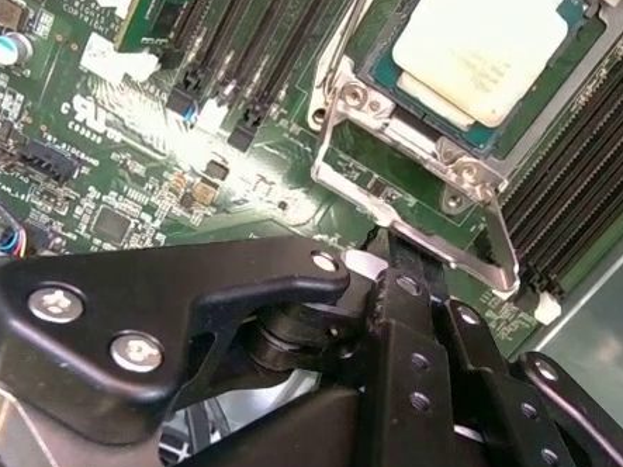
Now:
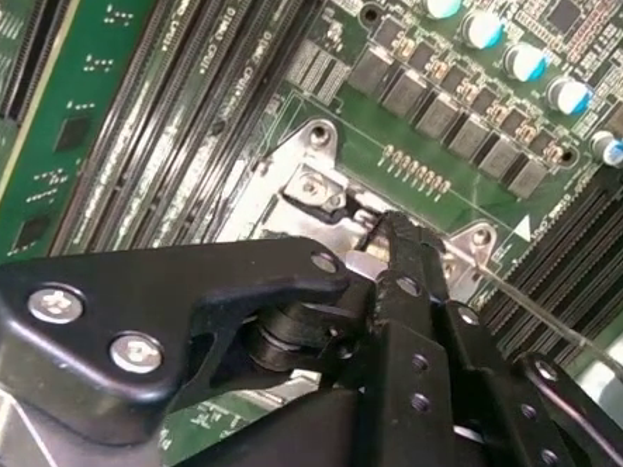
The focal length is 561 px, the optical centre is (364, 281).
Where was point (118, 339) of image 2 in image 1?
on the gripper
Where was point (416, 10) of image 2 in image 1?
out of view
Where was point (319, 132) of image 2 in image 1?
out of view
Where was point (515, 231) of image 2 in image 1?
out of view
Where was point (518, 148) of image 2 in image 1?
out of view
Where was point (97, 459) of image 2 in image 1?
on the gripper
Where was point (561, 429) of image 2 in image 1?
on the gripper
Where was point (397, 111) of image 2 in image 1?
out of view
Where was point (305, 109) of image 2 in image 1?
out of view
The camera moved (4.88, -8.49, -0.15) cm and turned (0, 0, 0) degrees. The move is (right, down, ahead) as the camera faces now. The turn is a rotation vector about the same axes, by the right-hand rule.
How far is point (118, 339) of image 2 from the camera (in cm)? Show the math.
In image 1: it moves with the camera, so can't triangulate
Estimated depth ~ 6.9 cm
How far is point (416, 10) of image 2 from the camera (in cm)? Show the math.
In image 1: out of view, so can't triangulate
Estimated depth ~ 13.6 cm
